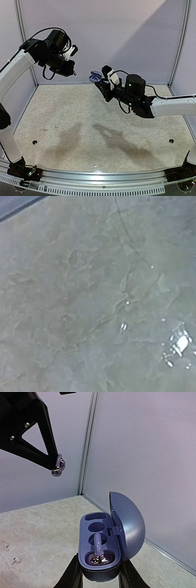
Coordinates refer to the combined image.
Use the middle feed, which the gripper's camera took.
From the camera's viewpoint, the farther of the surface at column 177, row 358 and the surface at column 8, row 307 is the surface at column 8, row 307.
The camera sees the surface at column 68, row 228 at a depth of 50.1 centimetres.
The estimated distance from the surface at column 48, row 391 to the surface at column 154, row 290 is 20.0 centimetres.
